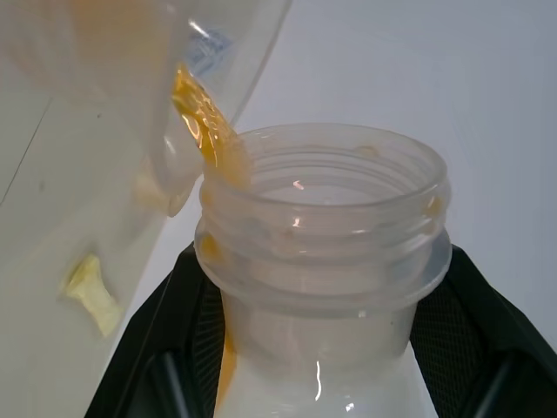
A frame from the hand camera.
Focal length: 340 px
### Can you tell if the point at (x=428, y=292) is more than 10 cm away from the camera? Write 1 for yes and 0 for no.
0

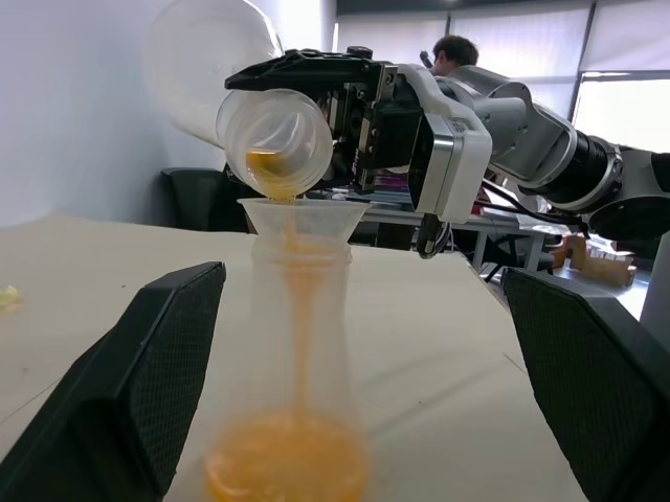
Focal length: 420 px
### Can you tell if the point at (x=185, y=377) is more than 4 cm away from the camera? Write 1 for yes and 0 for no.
1

